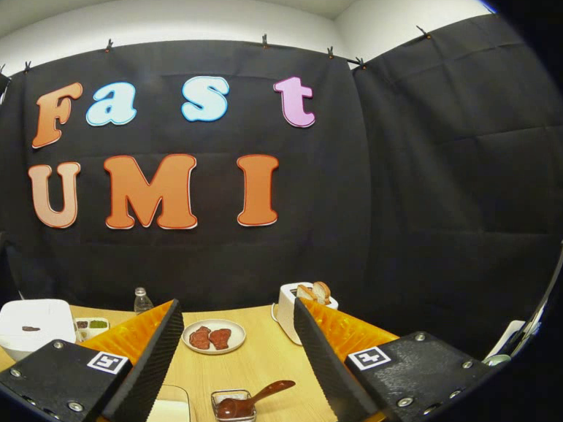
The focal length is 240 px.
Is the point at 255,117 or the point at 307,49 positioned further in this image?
the point at 307,49

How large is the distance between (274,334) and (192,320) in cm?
28.9

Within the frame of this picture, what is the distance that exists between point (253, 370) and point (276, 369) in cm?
5.7

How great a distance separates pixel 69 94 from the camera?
0.55 m

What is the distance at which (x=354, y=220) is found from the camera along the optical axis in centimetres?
99.8

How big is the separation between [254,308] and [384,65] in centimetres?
138.6

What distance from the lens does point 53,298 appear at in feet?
1.92

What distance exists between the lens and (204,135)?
77.2 cm

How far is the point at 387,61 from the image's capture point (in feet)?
2.83

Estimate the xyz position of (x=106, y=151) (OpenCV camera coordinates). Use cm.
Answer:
(-62.2, -24.4, 64.6)

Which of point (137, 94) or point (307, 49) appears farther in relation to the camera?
point (307, 49)

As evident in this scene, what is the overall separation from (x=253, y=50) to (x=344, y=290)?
1.32 meters

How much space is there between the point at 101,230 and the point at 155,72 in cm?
75.0

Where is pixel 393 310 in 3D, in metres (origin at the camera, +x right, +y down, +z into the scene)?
(0.497, 0.474, 0.830)

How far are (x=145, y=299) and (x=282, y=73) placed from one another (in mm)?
1124

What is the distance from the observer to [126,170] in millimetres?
678

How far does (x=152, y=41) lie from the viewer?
2.152 feet

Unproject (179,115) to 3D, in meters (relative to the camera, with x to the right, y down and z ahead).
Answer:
(-0.365, -0.402, 0.735)

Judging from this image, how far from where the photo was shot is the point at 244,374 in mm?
429

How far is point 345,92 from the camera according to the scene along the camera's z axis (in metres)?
1.00

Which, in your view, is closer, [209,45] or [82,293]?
[82,293]
